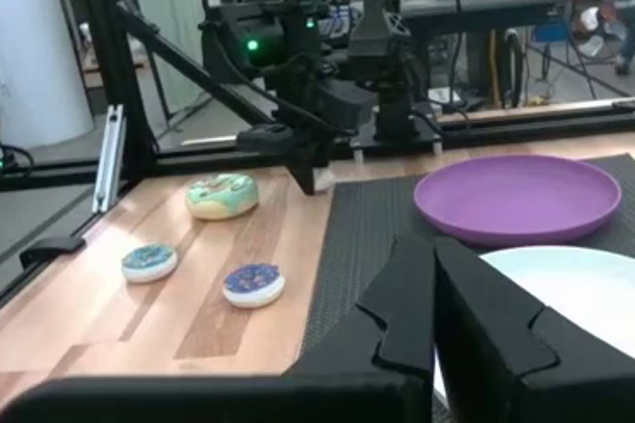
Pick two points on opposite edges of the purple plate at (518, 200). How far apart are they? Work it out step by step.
Real size ≈ 19.2 cm
Edge pixels: (415, 201), (620, 201)
Size in the image = 620 − 415 = 205 px
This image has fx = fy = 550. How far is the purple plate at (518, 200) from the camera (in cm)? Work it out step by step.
Depth = focal length × real size / size in the image = 550 × 19.2 / 205 = 51.5 cm
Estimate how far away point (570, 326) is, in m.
0.068
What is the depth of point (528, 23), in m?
1.278
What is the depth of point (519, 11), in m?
1.259
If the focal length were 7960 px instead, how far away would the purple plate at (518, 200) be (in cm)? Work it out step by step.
Depth = focal length × real size / size in the image = 7960 × 19.2 / 205 = 745.5 cm
